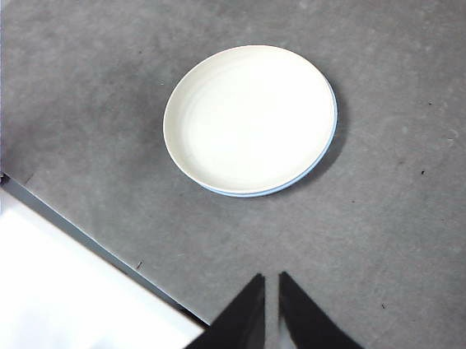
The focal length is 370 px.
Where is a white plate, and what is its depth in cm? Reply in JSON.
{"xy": [249, 123], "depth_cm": 45.8}
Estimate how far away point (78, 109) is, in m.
0.532
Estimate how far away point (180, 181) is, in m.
0.456
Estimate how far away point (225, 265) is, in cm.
40.4
